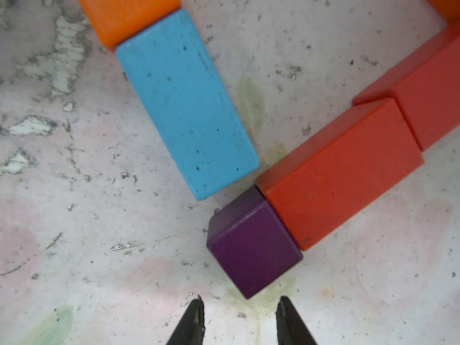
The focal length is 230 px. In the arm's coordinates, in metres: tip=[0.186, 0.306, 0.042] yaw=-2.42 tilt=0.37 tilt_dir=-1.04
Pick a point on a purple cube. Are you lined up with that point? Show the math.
Purple cube: pixel (255, 250)
Spot straight below the gripper: (235, 275)
Offset right in the picture ~ 0.007 m
Offset up in the picture ~ 0.025 m
Picture right, in the arm's axes = (cos(yaw), sin(yaw)) = (cos(-2.42), sin(-2.42)) = (-0.751, -0.661)
Picture up, in the arm's axes = (-sin(yaw), cos(yaw)) = (0.661, -0.751)
Move = offset right * picture right + offset up * picture up = 0.007 * (-0.751, -0.661) + 0.025 * (0.661, -0.751) = (0.011, -0.023) m
New position = tip + move = (0.186, 0.306) + (0.011, -0.023) = (0.197, 0.283) m
Distance to move = sqrt(0.011**2 + (-0.023)**2) = 0.025 m
Lined up (within 0.02 m)? 0.025 >= 0.02, so no
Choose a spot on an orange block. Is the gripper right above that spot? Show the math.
Orange block: pixel (361, 154)
Spot straight below the gripper: (235, 275)
Offset right in the picture ~ 0.048 m
Offset up in the picture ~ 0.060 m
Picture right, in the arm's axes = (cos(yaw), sin(yaw)) = (cos(-2.42), sin(-2.42)) = (-0.751, -0.661)
Picture up, in the arm's axes = (-sin(yaw), cos(yaw)) = (0.661, -0.751)
Move = offset right * picture right + offset up * picture up = 0.048 * (-0.751, -0.661) + 0.060 * (0.661, -0.751) = (0.004, -0.077) m
New position = tip + move = (0.186, 0.306) + (0.004, -0.077) = (0.190, 0.229) m
Distance to move = sqrt(0.004**2 + (-0.077)**2) = 0.077 m
Lined up (within 0.02 m)? 0.077 >= 0.02, so no
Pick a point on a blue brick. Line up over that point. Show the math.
Blue brick: pixel (163, 58)
Spot straight below the gripper: (235, 275)
Offset right in the picture ~ -0.026 m
Offset up in the picture ~ 0.090 m
Picture right, in the arm's axes = (cos(yaw), sin(yaw)) = (cos(-2.42), sin(-2.42)) = (-0.751, -0.661)
Picture up, in the arm's axes = (-sin(yaw), cos(yaw)) = (0.661, -0.751)
Move = offset right * picture right + offset up * picture up = -0.026 * (-0.751, -0.661) + 0.090 * (0.661, -0.751) = (0.079, -0.050) m
New position = tip + move = (0.186, 0.306) + (0.079, -0.050) = (0.265, 0.256) m
Distance to move = sqrt(0.079**2 + (-0.050)**2) = 0.093 m
Already lined up (within 0.02 m)? 0.093 >= 0.02, so no
